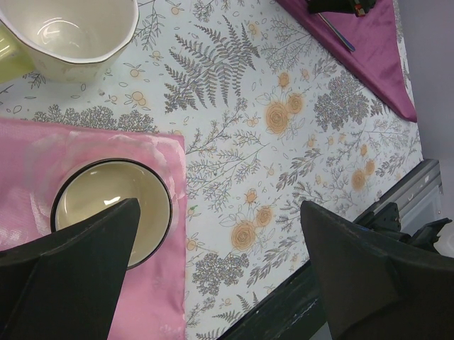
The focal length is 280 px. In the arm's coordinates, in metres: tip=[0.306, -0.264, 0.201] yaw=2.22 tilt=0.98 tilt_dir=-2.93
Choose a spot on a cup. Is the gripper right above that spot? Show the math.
Cup: pixel (85, 198)
Spot straight below the gripper: (156, 191)
Error right in the image ≈ -0.047 m
Error up in the image ≈ -0.011 m
Image right, in the arm's axes = (cos(yaw), sin(yaw)) = (cos(2.22), sin(2.22)) = (-0.605, 0.797)
Image up, in the arm's axes = (-sin(yaw), cos(yaw)) = (-0.797, -0.605)
Move = error right · image right + error up · image up = -0.047 · (-0.605, 0.797) + (-0.011) · (-0.797, -0.605) = (0.037, -0.031) m
Goal = tip + move = (0.306, -0.264) + (0.037, -0.031) = (0.343, -0.295) m
Length of the move = √(0.037² + (-0.031)²) = 0.048 m
Lined up (within 0.02 m)? 0.048 ≥ 0.02, so no
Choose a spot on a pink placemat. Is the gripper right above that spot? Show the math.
Pink placemat: pixel (42, 149)
Spot straight below the gripper: (156, 191)
Error right in the image ≈ -0.083 m
Error up in the image ≈ 0.035 m
Image right, in the arm's axes = (cos(yaw), sin(yaw)) = (cos(2.22), sin(2.22)) = (-0.605, 0.797)
Image up, in the arm's axes = (-sin(yaw), cos(yaw)) = (-0.797, -0.605)
Move = error right · image right + error up · image up = -0.083 · (-0.605, 0.797) + 0.035 · (-0.797, -0.605) = (0.022, -0.087) m
Goal = tip + move = (0.306, -0.264) + (0.022, -0.087) = (0.328, -0.351) m
Length of the move = √(0.022² + (-0.087)²) = 0.090 m
Lined up (within 0.02 m)? 0.090 ≥ 0.02, so no
